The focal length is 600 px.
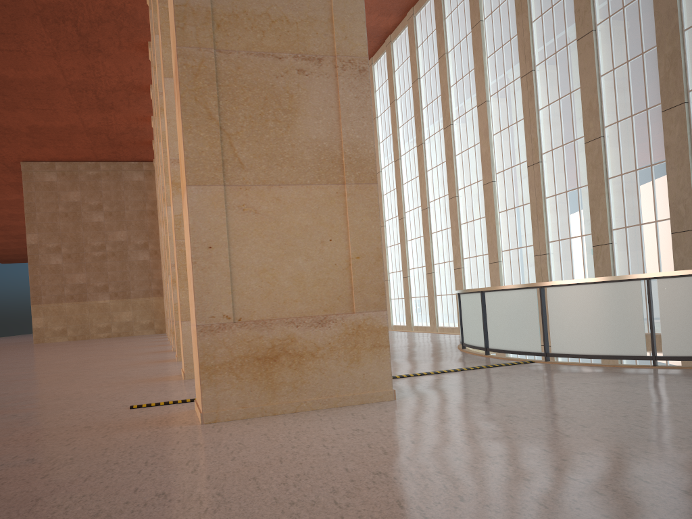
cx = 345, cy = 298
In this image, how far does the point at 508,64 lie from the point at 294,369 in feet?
65.6

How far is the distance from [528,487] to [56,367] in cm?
2207

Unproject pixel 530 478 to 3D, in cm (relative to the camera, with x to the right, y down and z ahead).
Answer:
(158, 154, 514)

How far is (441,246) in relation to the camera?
3122 cm

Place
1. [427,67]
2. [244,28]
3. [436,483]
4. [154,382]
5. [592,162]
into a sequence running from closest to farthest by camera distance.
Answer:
1. [436,483]
2. [244,28]
3. [154,382]
4. [592,162]
5. [427,67]

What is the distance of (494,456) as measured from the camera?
19.4 ft

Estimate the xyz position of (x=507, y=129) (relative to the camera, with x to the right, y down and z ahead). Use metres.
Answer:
(6.71, -7.01, 24.78)

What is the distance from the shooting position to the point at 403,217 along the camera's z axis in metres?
35.3

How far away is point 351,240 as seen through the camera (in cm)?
956

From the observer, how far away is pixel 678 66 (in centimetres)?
1651

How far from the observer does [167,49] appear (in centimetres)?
1520

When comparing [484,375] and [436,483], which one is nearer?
[436,483]

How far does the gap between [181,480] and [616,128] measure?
59.6 feet

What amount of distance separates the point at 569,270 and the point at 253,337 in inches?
626

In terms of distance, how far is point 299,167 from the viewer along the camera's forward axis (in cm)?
937

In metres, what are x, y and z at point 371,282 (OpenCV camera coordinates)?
(0.41, -0.26, 9.64)

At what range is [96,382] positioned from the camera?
15943 mm

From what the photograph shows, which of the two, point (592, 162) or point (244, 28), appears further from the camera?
point (592, 162)

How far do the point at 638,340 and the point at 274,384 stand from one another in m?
7.09

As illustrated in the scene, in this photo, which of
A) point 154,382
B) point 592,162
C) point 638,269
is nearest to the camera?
point 154,382

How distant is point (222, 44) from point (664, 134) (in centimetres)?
1364

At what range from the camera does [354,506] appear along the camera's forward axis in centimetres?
474

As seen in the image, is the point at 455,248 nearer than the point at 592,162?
No
